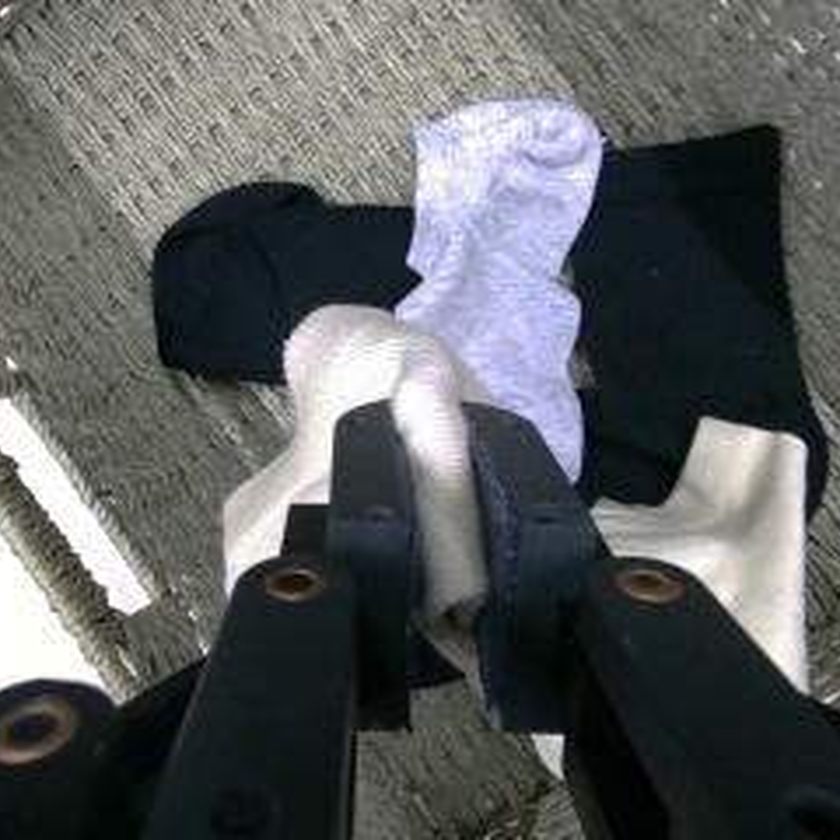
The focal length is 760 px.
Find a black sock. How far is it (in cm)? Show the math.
Location: (677, 253)
Endpoints: (581, 326), (787, 320)
Apparent span = sqrt((787 - 581)**2 + (326 - 320)**2) = 206 px
True span ~ 7.0 cm
Distance = focal length * true span / apparent span = 760 * 7.0 / 206 = 25.8 cm
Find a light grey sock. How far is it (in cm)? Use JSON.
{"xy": [509, 152], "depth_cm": 25.6}
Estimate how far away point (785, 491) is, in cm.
23.3
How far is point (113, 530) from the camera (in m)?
0.24
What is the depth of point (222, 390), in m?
0.30
